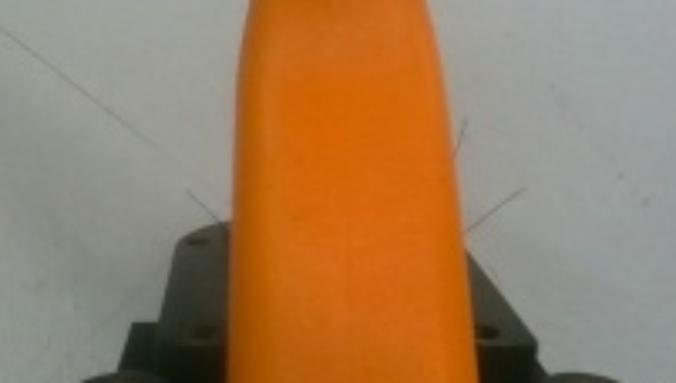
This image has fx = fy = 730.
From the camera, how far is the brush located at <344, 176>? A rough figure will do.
about 8 centimetres
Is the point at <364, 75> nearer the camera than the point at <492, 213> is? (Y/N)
Y
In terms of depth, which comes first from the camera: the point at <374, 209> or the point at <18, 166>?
the point at <374, 209>
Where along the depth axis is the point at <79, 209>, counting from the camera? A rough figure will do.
about 19 centimetres
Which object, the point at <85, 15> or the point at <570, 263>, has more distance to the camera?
the point at <85, 15>
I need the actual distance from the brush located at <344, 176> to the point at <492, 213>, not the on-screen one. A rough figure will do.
about 12 centimetres
